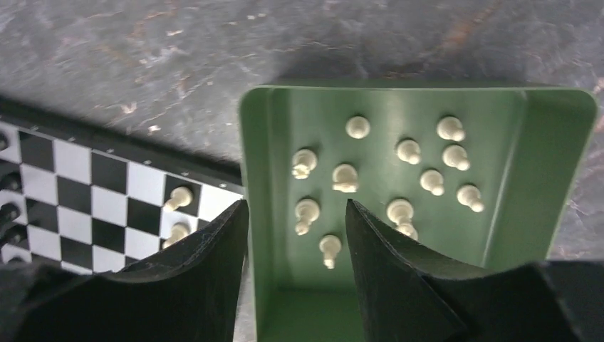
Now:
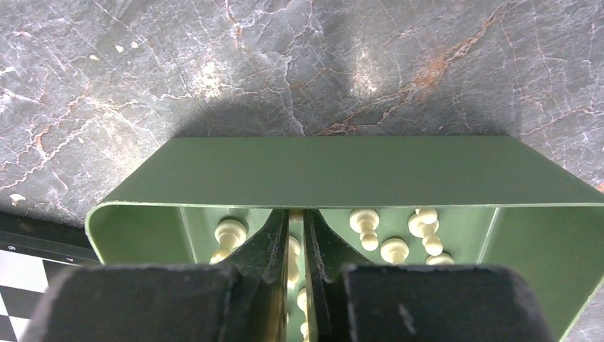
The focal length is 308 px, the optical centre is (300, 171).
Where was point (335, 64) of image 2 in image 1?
[392, 28]
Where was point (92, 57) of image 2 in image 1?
[232, 23]
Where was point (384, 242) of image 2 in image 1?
[422, 173]
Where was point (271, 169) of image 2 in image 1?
[351, 83]
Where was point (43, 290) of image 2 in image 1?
[158, 202]
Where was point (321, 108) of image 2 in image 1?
[380, 60]
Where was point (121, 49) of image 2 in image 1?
[252, 17]
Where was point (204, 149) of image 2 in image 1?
[301, 81]
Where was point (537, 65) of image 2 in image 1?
[534, 28]
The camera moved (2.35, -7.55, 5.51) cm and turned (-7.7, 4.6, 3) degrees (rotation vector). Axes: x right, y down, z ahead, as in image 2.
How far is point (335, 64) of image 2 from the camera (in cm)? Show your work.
Same point in image 1: (392, 28)
Lens distortion: small
With the camera's turn undone = (392, 28) rotated by (7.7, -4.6, -3) degrees = (362, -27)
Disparity in y = -27 − 64 = -91 px
Pixels from centre = -27 − 171 = -198 px
Depth = (focal length × move down − pixels from centre × move ahead) / disparity = (308 × (-7.55) − (-198) × 5.51) / (-91) = (-2325.4 − (-1090.98)) / (-91) = -1234.42 / (-91) = 13.6 cm
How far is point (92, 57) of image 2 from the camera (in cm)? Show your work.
Same point in image 1: (232, 23)
Lens distortion: small
With the camera's turn undone = (232, 23) rotated by (7.7, -4.6, -3) degrees = (189, -31)
Disparity in x = 189 − 92 = 97 px
Pixels from centre = 189 − 300 = -111 px
Depth = (focal length × move right − pixels from centre × move ahead) / disparity = (308 × 2.35 − (-111) × 5.51) / 97 = (723.8 − (-611.61)) / 97 = 1335.41 / 97 = 13.8 cm
